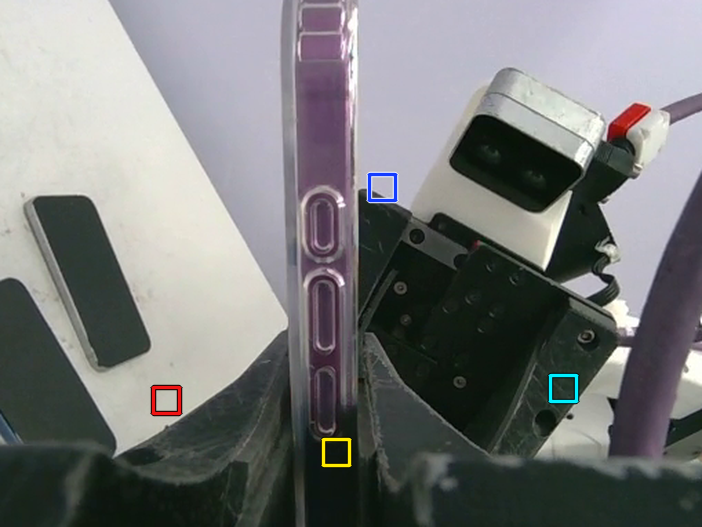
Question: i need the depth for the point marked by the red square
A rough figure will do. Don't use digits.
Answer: Five hundred eighteen millimetres

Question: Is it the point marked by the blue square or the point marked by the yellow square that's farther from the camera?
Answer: The point marked by the blue square

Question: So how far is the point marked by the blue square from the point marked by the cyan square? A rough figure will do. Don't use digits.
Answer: Five hundred ninety-nine millimetres

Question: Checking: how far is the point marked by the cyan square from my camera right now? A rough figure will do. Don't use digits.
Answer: Two hundred eleven millimetres

